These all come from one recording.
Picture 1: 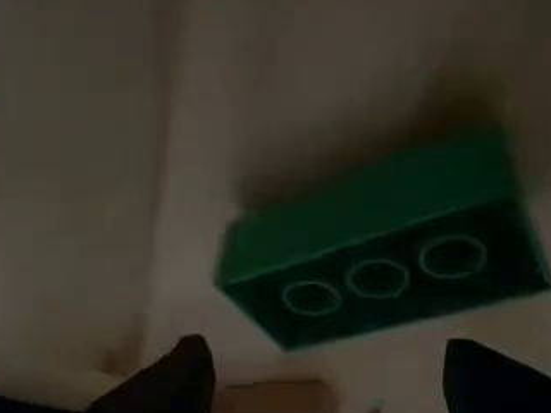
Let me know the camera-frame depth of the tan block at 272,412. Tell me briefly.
Looks like 20.2 cm.
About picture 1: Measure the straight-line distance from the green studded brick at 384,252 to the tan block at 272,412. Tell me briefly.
Looks like 10.7 cm.
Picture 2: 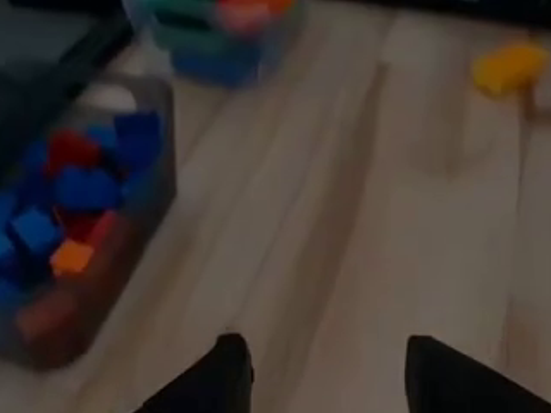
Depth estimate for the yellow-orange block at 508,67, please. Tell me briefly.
Approximately 50.4 cm.
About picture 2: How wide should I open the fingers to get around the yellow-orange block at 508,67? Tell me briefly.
About 4.1 cm, judging by the image.
